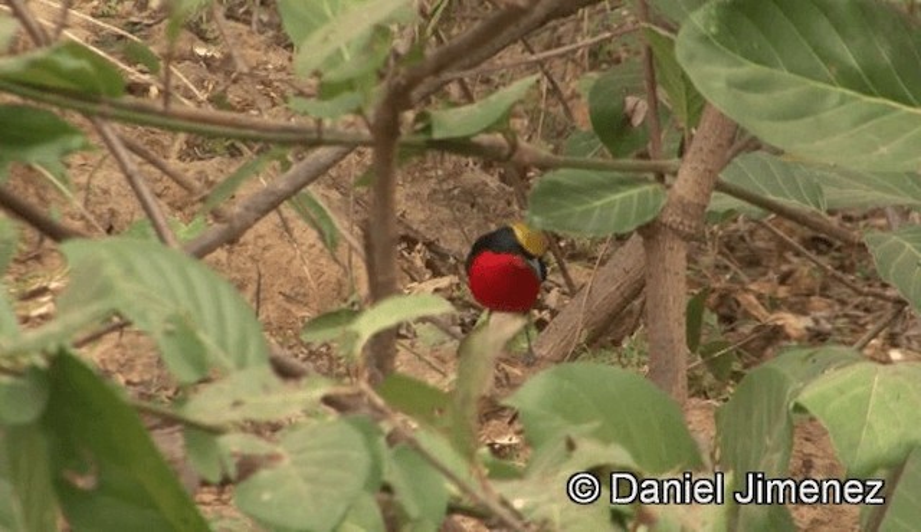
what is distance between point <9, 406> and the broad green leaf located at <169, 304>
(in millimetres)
Approx. 124 mm.
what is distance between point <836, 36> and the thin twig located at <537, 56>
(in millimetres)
Approx. 355 mm.
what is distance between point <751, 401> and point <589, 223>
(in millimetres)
Approx. 274 mm.
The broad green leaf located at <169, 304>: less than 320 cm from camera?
Yep.
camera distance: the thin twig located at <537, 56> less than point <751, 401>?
Nope.
